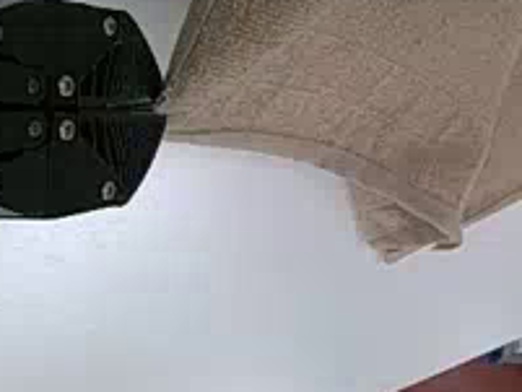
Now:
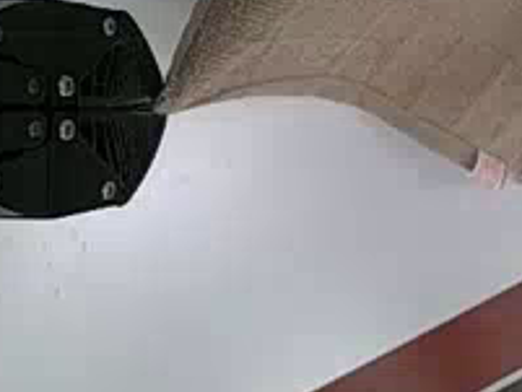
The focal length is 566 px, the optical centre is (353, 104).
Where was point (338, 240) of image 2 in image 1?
[215, 332]
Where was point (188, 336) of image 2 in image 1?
out of view
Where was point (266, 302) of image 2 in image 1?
[132, 389]
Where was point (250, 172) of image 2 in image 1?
[123, 259]
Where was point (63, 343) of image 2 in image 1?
out of view
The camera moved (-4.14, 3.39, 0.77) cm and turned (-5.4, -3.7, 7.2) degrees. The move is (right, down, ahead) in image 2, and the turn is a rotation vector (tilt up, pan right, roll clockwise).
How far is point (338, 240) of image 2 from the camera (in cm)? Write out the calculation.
Same point in image 1: (215, 332)
Lens distortion: small
Corrected for the turn = (215, 332) rotated by (5.4, 3.7, -7.2) degrees = (282, 282)
Parallax in x = 282 − 338 = -56 px
Pixels from centre = 282 − 353 = -71 px
Depth = (focal length × move right − pixels from centre × move ahead) ÷ parallax = (566 × (-4.14) − (-71) × 0.77) ÷ (-56) = (-2343.24 − (-54.67)) ÷ (-56) = -2288.57 ÷ (-56) = 40.9 cm
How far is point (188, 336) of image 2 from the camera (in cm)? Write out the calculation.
Same point in image 1: out of view, so can't triangulate
Depth by eye ≈ 40.9 cm
